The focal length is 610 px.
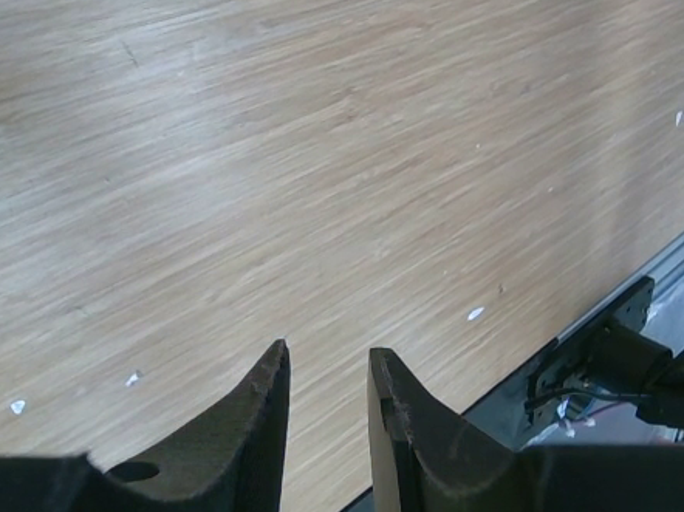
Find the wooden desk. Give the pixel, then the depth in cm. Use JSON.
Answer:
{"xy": [313, 102], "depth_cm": 27.6}

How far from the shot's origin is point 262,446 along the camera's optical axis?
0.284 feet

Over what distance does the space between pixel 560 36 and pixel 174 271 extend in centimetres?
27.8

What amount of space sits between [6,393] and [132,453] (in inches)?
2.81

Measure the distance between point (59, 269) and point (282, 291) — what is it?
110 millimetres

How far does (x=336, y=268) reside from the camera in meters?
0.326

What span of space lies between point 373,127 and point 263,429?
0.769ft

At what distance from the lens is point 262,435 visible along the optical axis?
8.8 cm

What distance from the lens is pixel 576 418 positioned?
61.7 cm

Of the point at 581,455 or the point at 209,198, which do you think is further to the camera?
the point at 209,198

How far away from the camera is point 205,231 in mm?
264

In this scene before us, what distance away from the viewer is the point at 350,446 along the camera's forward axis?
39.8 centimetres

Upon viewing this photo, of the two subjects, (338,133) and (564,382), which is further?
(564,382)

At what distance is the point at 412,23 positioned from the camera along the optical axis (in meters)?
0.296

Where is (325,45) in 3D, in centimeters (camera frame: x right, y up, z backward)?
(-0.7, 9.2, -26.9)

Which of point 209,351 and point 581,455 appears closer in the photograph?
point 581,455

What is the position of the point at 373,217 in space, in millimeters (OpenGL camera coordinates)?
(17, 21, -330)

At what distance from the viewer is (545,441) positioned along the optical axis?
1.996ft
